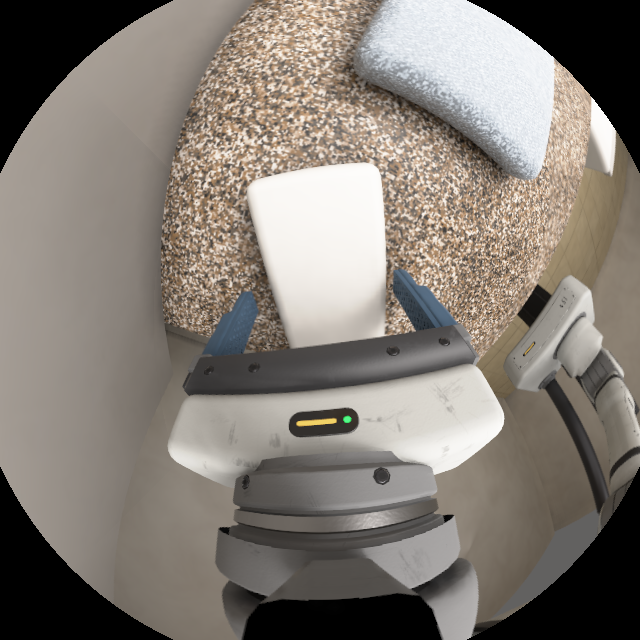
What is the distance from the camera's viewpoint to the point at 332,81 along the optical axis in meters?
0.084

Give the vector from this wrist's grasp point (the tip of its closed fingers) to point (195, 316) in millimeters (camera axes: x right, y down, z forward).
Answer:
(-139, 19, 43)

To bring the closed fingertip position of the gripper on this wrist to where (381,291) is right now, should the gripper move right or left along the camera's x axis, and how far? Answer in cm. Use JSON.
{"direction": "right", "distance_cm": 4.4}

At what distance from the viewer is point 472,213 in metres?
0.144

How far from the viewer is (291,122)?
4.19 inches

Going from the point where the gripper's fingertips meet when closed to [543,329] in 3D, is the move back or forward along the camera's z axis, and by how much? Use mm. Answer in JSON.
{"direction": "forward", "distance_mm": 155}

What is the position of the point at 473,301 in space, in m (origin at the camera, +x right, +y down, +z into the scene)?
(0.179, -0.022, 0.202)

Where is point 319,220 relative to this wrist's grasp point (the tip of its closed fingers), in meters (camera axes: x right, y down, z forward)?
(-0.003, -0.040, -0.039)

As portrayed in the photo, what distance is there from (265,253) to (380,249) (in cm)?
7.9

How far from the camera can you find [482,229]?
0.499ft

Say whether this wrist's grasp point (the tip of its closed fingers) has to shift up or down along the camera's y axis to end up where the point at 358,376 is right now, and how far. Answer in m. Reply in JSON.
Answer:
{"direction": "down", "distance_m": 0.041}

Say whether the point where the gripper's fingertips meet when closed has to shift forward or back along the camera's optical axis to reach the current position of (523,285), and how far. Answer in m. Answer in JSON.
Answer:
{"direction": "forward", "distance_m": 0.024}

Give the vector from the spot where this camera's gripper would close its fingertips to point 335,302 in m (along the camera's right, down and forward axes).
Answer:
(0.009, 0.010, -0.003)

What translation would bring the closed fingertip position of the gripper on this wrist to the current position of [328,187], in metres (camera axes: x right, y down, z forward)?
(0.003, -0.057, -0.051)

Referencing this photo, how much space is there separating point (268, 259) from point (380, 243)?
7.7cm

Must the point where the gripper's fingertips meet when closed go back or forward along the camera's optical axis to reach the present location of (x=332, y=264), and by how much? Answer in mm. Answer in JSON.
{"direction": "back", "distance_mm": 21}

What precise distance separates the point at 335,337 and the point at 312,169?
0.131 meters

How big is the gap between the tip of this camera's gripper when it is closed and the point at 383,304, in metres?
0.050

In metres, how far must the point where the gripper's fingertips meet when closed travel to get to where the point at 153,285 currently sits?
0.169

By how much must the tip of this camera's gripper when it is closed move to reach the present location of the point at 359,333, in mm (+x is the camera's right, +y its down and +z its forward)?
(31, 35, 16)
